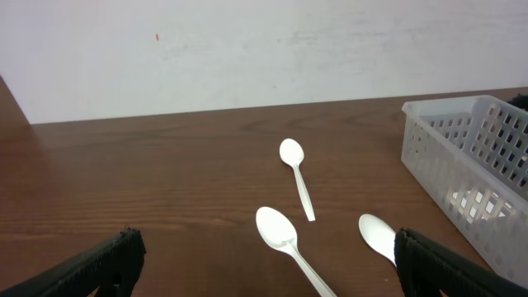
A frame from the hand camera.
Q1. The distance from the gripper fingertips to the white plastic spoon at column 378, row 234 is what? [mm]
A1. 235 millimetres.

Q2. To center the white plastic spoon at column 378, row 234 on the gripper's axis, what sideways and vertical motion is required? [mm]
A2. Right: 122 millimetres, down: 137 millimetres.

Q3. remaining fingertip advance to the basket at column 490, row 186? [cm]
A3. 12.3 centimetres.

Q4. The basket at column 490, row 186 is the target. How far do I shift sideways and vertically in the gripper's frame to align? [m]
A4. Right: 0.196 metres, down: 0.059 metres.

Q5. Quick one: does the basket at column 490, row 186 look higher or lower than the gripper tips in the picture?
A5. Higher.

